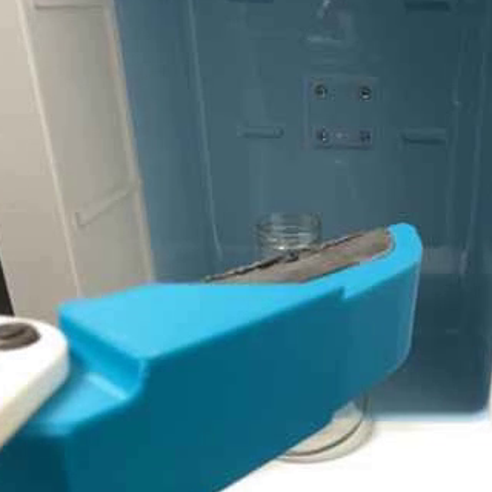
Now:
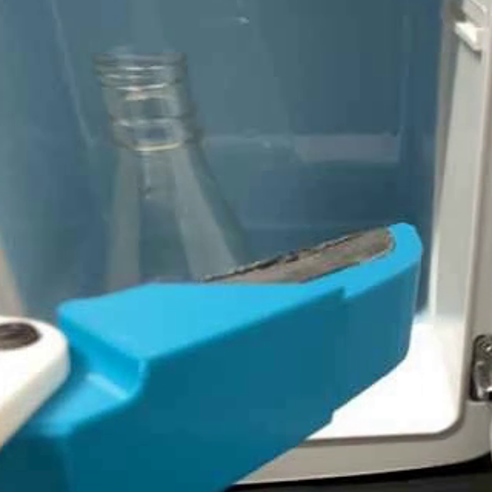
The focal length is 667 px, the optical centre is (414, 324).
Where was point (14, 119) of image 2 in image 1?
[178, 254]
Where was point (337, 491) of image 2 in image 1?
out of view
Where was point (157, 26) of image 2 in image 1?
[281, 179]
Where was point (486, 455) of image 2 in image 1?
out of view
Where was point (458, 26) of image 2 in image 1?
out of view
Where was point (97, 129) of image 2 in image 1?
[227, 254]
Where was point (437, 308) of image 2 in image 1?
out of view
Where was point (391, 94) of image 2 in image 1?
[459, 229]
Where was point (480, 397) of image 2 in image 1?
out of view
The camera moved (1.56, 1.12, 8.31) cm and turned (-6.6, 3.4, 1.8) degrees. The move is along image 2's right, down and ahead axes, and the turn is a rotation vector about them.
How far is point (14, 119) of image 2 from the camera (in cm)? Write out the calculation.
Match in image 1: (178, 254)
Lens distortion: too large to triangulate
Depth by eye ≈ 32.4 cm
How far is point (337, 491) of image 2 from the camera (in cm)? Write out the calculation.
Match in image 1: out of view, so can't triangulate
Depth by eye ≈ 30.4 cm
